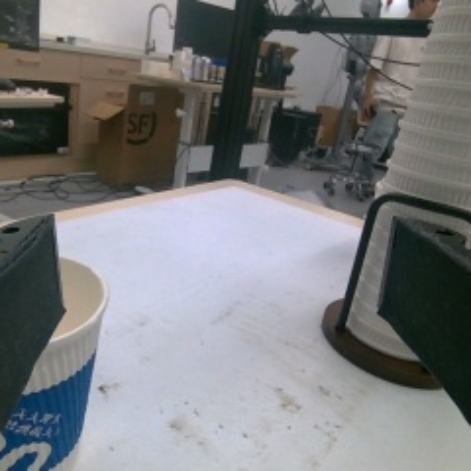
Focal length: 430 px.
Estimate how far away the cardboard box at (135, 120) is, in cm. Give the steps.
True span ≈ 60.1 cm
Endpoints: (134, 85), (139, 183)
Apparent span = √((139 - 134)² + (183 - 85)²) = 98 px
Depth = focal length × true span / apparent span = 430 × 60.1 / 98 = 263.7 cm
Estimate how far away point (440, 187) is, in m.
0.269
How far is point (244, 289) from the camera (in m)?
0.403
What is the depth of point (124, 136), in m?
2.594
